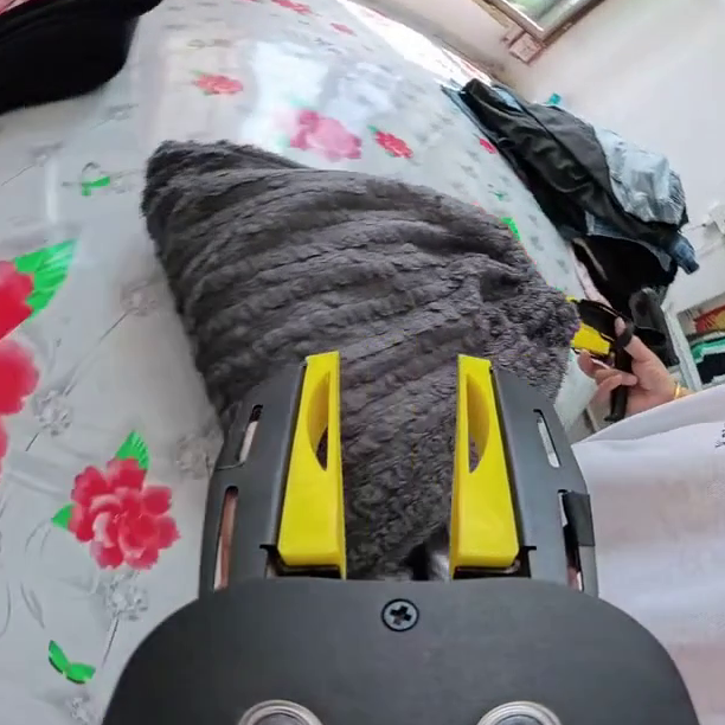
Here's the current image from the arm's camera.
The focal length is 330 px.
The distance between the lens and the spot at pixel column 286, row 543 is 65 mm.
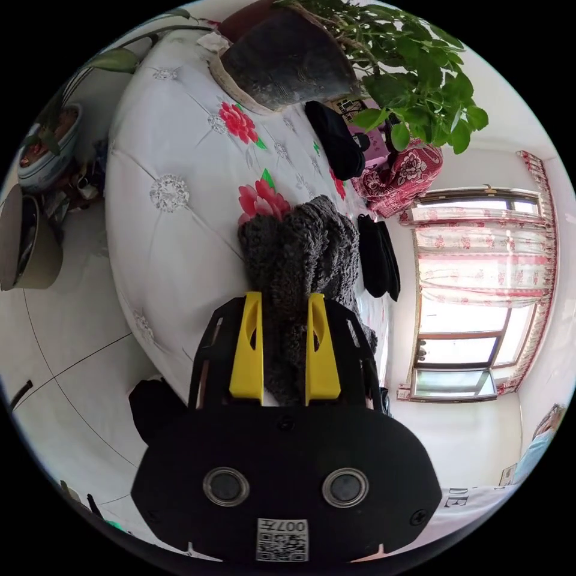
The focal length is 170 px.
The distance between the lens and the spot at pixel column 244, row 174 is 161 mm.
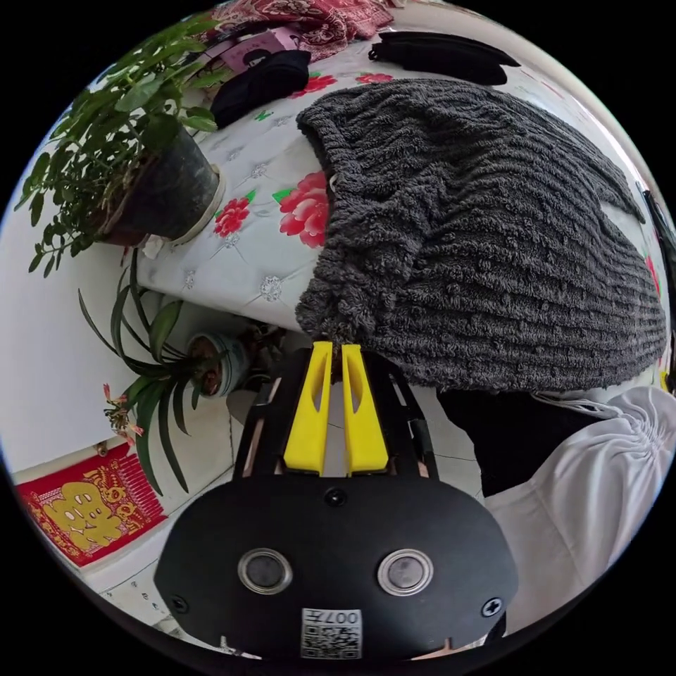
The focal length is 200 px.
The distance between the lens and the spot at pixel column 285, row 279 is 229 mm.
